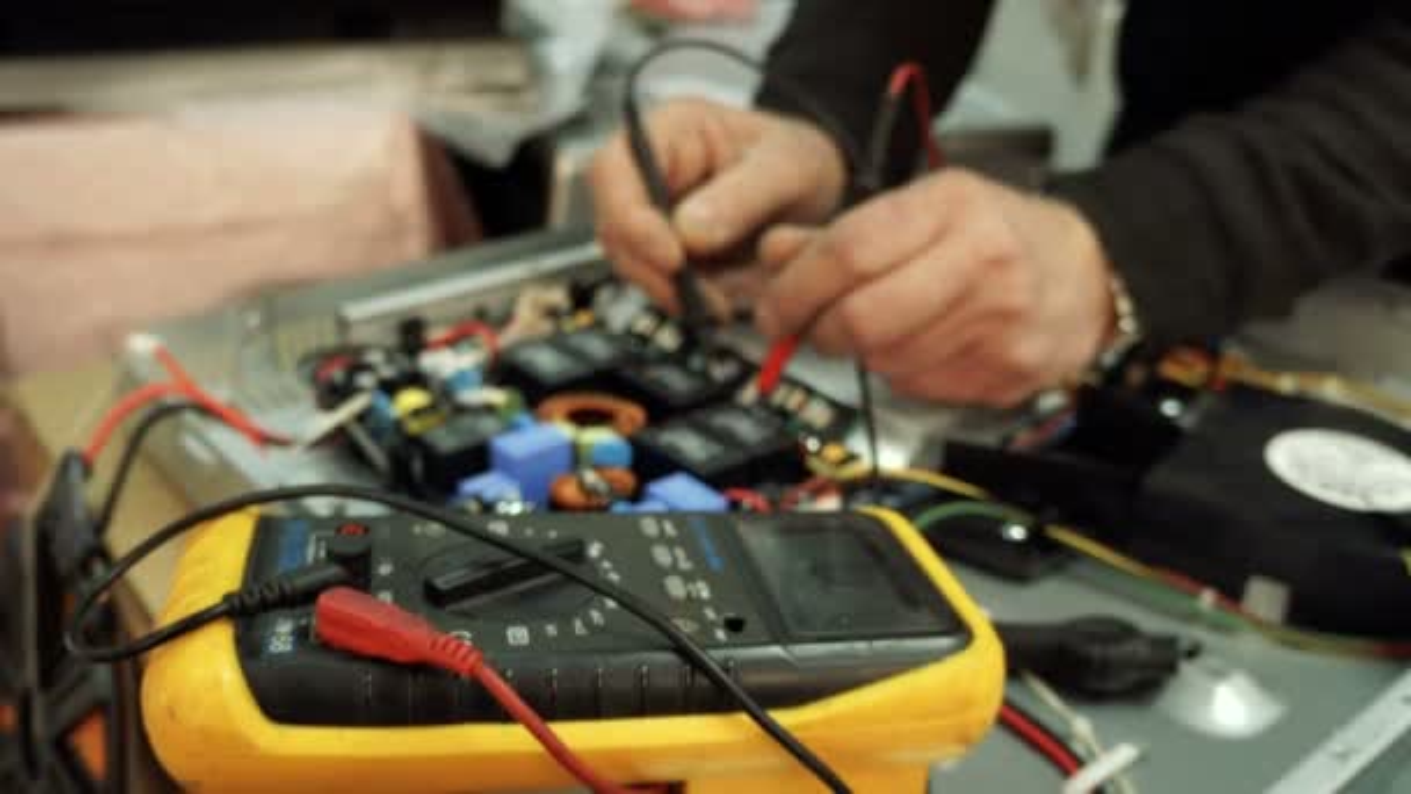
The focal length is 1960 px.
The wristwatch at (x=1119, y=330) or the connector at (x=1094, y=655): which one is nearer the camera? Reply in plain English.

The connector.

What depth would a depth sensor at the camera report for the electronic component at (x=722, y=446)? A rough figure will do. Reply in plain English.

Close to 57 cm.

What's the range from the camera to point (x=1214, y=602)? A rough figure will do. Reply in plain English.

I'd say 56 cm.

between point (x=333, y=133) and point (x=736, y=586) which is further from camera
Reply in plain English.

The more distant is point (x=333, y=133).

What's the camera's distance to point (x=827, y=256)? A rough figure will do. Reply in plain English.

61 cm.

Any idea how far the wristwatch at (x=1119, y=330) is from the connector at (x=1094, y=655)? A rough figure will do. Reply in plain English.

Around 15 cm.

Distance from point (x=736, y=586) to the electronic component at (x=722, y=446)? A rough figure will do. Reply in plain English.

Estimated: 11 cm.

